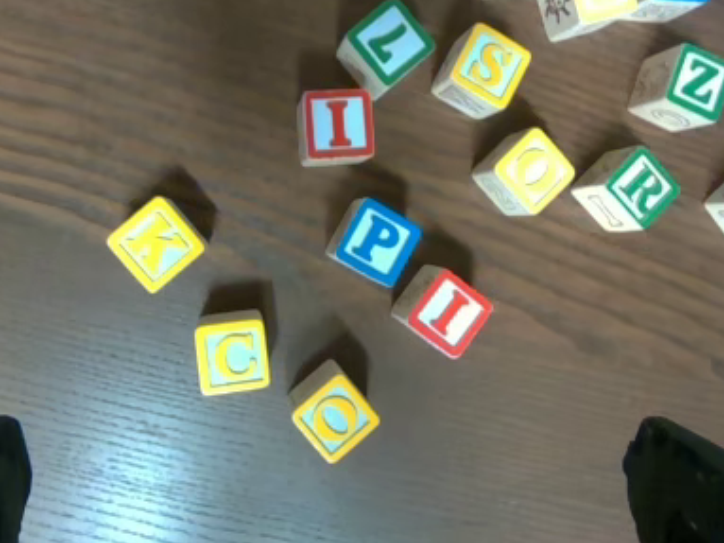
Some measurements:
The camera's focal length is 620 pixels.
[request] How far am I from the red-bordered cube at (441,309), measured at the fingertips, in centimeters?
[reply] 18.6
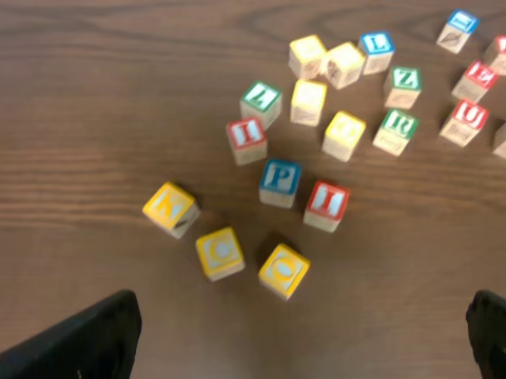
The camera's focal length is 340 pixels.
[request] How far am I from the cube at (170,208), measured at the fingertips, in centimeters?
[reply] 21.1
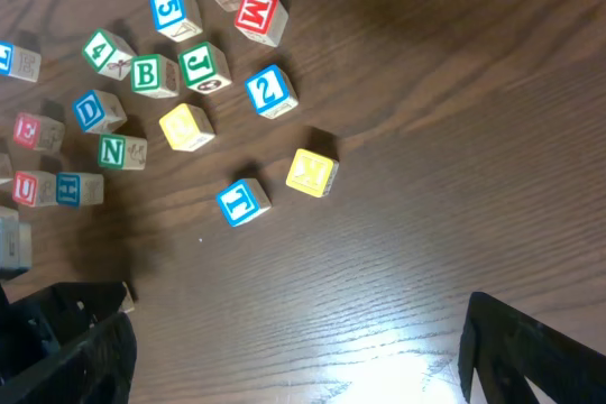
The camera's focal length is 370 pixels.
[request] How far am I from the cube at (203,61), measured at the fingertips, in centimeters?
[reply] 26.3
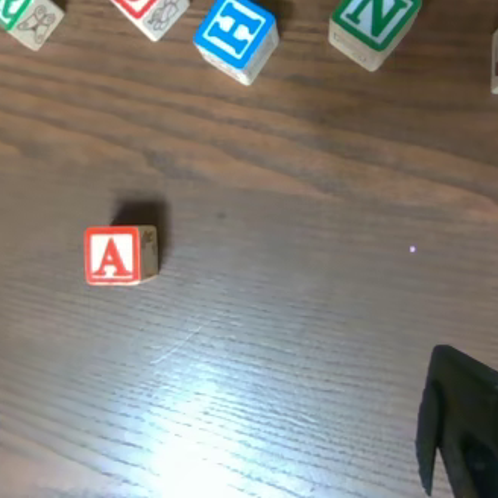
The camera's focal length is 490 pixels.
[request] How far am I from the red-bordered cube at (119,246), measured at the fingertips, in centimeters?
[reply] 16.0
